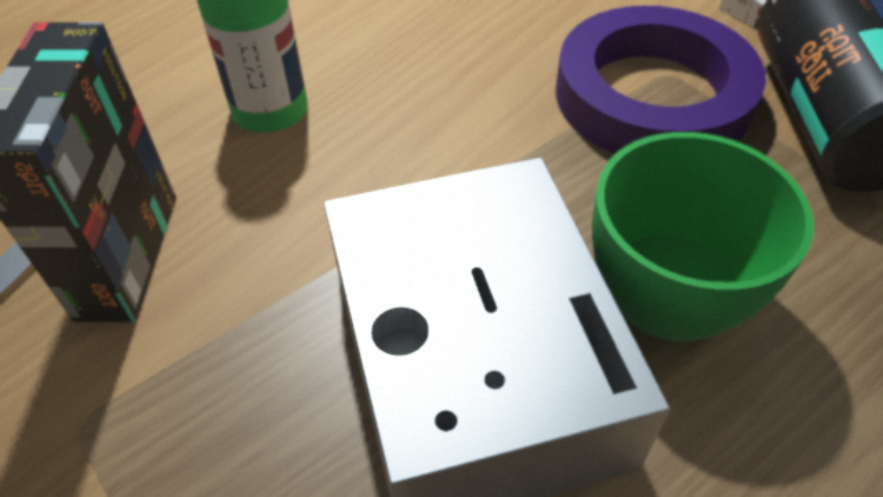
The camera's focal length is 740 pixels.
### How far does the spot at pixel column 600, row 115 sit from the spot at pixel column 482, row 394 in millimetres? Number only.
199

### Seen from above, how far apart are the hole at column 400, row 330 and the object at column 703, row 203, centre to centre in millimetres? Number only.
135

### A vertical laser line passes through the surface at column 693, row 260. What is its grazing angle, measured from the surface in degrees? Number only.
90

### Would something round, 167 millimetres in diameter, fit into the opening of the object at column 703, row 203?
no

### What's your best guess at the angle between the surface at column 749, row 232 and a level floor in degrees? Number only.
75

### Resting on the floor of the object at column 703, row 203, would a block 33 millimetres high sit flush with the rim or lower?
yes

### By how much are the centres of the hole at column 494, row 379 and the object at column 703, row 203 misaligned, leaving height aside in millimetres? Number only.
117

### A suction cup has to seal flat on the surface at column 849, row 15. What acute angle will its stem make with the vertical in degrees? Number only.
20

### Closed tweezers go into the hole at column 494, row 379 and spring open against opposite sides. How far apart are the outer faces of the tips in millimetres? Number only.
8

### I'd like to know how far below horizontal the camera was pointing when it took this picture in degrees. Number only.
51

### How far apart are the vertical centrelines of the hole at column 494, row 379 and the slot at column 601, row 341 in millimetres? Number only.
43

